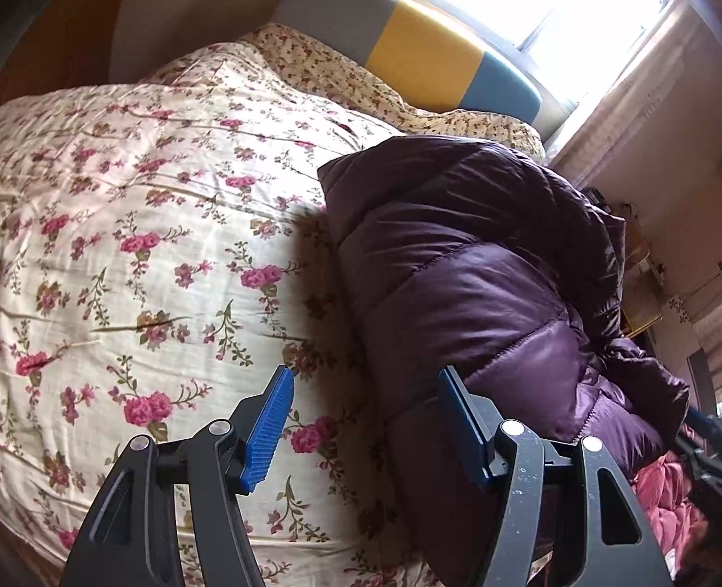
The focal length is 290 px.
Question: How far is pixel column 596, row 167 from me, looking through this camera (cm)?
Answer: about 106.4 centimeters

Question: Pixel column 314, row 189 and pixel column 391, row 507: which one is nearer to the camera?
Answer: pixel column 391, row 507

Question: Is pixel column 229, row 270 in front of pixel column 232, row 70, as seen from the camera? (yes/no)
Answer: yes

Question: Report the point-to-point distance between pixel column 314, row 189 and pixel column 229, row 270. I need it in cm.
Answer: about 14.2 centimeters

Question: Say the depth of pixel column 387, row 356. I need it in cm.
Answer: about 17.1 centimeters

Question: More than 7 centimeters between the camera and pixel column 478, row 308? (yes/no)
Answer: yes

